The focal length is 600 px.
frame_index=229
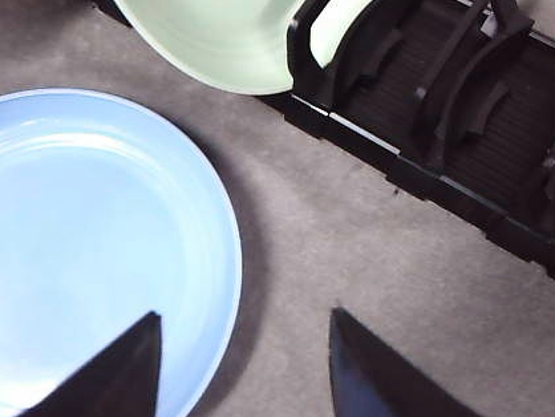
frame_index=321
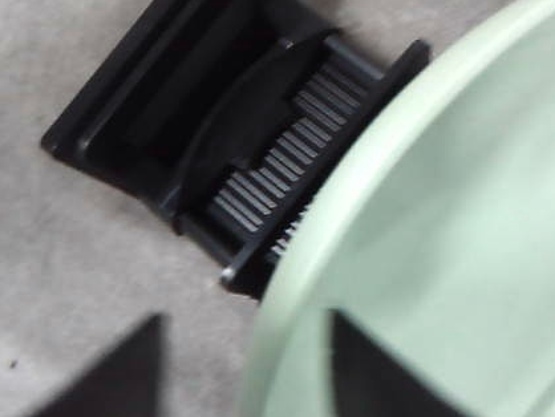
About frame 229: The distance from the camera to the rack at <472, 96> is 322 millimeters.
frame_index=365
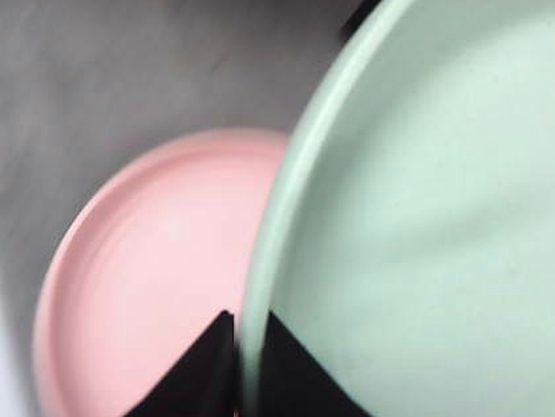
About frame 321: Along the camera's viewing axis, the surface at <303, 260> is 102 millimeters out.
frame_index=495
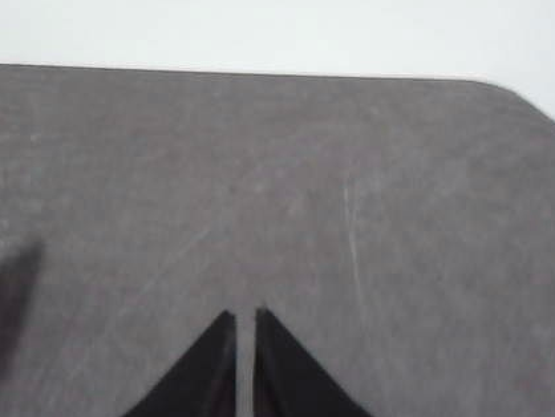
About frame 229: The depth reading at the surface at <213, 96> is 341 millimeters.
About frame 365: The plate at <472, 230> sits 159 millimeters from the camera.
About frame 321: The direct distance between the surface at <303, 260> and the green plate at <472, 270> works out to 75 millimeters.
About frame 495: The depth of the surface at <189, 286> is 371 millimeters.
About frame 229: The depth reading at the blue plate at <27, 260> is 304 millimeters.
